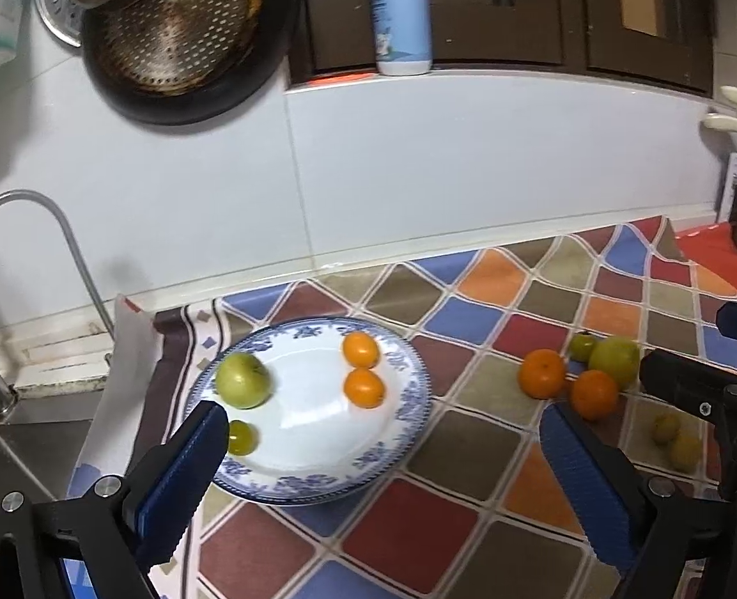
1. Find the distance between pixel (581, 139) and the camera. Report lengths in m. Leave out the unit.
0.414
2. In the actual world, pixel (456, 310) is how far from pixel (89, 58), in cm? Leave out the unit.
46.8
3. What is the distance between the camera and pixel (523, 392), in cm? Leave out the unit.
31.0
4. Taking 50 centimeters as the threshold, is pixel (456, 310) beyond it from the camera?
no
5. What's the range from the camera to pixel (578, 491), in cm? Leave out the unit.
7.9
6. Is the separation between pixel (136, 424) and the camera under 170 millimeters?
no
